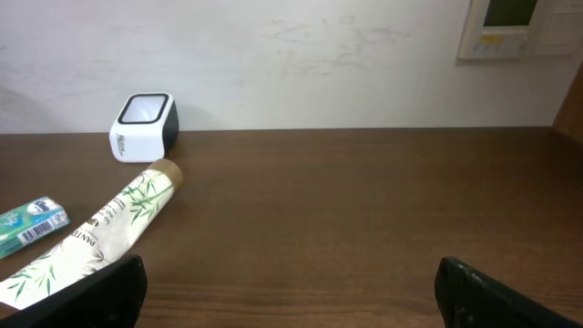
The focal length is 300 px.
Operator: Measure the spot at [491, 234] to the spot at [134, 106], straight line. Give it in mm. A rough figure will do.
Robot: 582 mm
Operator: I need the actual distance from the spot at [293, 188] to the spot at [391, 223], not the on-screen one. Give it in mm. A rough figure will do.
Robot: 145 mm
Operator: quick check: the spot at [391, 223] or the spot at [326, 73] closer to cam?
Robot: The spot at [391, 223]
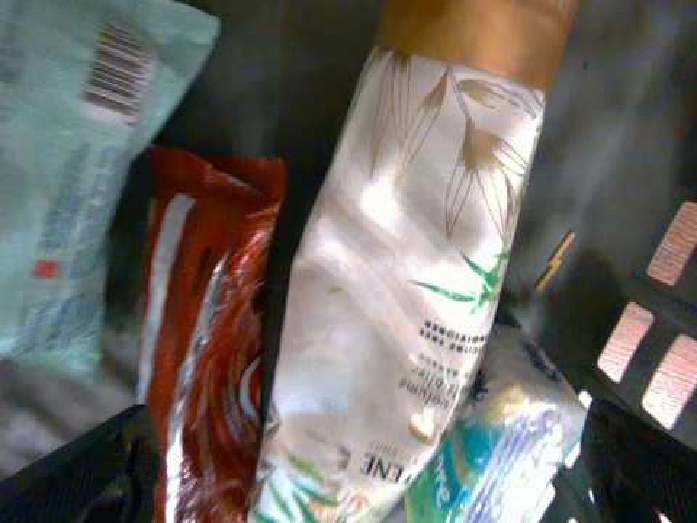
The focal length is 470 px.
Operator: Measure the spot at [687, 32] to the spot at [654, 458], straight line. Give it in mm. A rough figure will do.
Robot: 146 mm
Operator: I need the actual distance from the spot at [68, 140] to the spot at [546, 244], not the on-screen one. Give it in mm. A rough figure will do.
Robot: 154 mm
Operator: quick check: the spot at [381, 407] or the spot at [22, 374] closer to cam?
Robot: The spot at [381, 407]
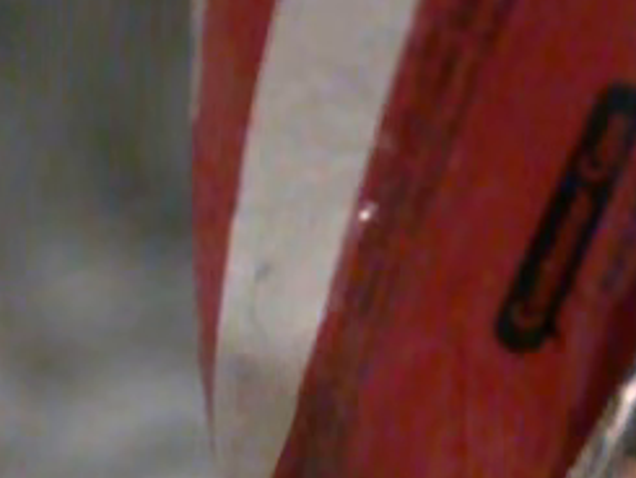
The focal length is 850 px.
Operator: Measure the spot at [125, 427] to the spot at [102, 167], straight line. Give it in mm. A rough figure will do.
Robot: 51 mm
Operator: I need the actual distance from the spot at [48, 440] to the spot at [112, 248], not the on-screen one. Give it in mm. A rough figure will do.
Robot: 40 mm
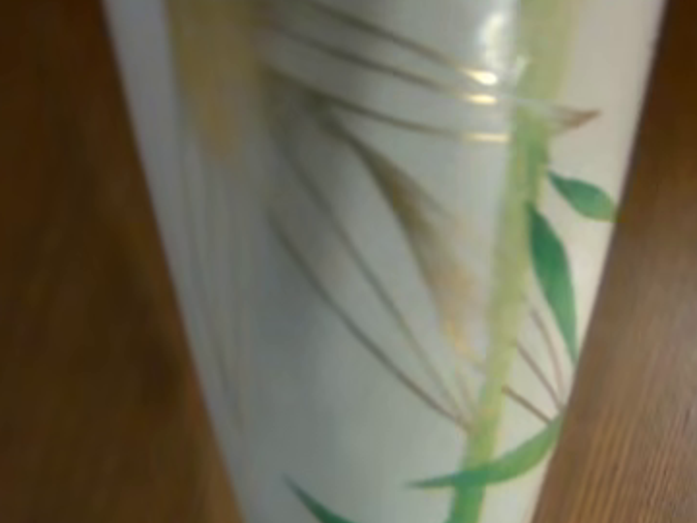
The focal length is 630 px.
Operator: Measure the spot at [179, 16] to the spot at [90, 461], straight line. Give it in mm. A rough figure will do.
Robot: 136 mm
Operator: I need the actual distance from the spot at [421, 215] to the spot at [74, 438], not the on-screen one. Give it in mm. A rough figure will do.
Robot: 123 mm
